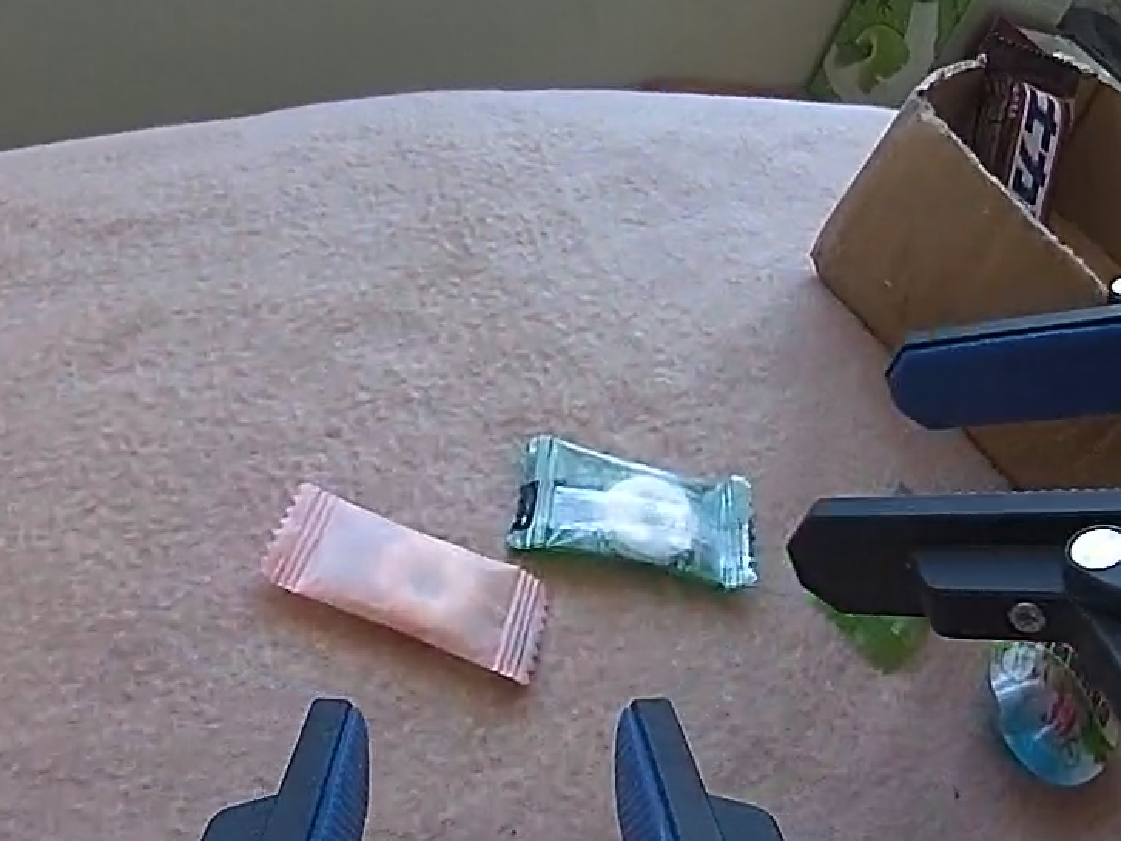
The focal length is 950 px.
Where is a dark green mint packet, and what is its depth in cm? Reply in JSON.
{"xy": [636, 516], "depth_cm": 17.8}
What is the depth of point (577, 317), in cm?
21.0
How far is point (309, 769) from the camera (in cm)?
9.9
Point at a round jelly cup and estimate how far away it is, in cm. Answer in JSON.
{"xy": [1049, 716], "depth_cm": 16.1}
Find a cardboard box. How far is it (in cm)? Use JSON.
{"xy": [944, 227], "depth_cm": 20.1}
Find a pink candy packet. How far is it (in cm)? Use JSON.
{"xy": [406, 582], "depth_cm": 16.0}
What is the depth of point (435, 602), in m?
0.159
